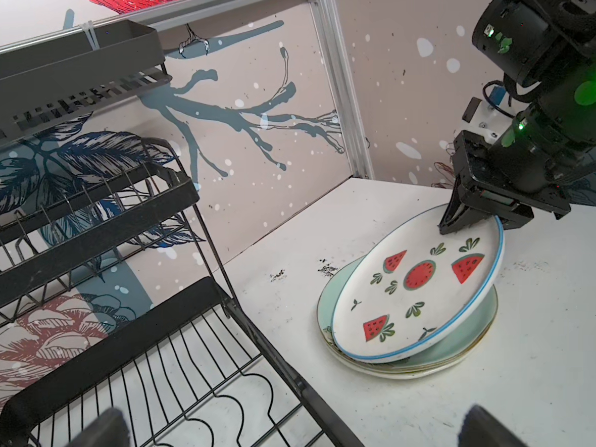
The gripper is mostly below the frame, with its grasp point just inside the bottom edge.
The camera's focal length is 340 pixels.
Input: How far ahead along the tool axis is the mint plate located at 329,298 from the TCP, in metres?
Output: Only counting the approach direction, the mint plate located at 329,298 is forward of the fingertip plane by 0.298 m.
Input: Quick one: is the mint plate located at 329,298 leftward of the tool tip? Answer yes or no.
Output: No.
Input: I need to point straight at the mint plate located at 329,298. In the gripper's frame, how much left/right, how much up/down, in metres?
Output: To center the mint plate located at 329,298 on the tool axis, the gripper moves 0.056 m right and 0.192 m down.
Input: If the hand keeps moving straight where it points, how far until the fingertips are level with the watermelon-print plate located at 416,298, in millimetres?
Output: The gripper's remaining advance to be level with the watermelon-print plate located at 416,298 is 233 mm.
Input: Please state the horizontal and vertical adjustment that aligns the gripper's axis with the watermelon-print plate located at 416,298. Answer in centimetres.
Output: The alignment correction needed for the watermelon-print plate located at 416,298 in gripper coordinates is 14.0 cm right and 14.2 cm down.
